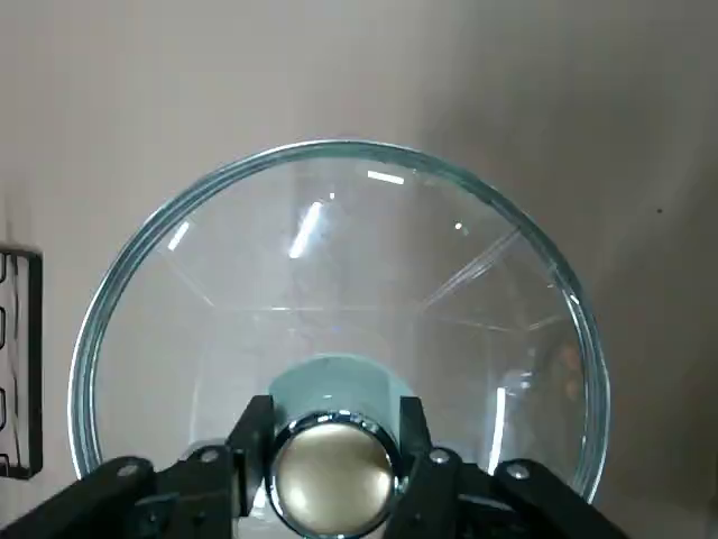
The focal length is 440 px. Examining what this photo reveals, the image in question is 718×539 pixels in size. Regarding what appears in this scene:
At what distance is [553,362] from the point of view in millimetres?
332

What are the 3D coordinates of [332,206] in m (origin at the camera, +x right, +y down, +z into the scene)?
(-0.018, -0.043, 0.271)

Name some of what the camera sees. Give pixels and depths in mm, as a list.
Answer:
- lid (336,257): 327 mm

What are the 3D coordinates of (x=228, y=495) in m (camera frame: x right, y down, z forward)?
(-0.027, 0.045, 0.089)

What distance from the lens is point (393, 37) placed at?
342mm

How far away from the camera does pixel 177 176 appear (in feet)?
1.23

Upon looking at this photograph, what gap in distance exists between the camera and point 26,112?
1.238 ft

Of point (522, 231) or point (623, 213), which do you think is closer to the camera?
point (522, 231)

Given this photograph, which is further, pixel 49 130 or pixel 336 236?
pixel 49 130

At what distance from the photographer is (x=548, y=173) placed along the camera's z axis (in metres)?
0.35

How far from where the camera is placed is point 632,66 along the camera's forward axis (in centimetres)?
33.1

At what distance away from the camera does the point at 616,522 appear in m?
0.39

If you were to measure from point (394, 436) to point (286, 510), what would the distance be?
0.126ft

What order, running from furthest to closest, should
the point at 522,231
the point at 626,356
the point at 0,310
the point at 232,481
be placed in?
the point at 0,310 → the point at 626,356 → the point at 522,231 → the point at 232,481

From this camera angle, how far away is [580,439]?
194 millimetres

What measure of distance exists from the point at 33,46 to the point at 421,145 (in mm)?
339

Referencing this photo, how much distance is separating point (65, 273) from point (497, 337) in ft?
1.28

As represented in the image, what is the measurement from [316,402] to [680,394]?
37.3cm
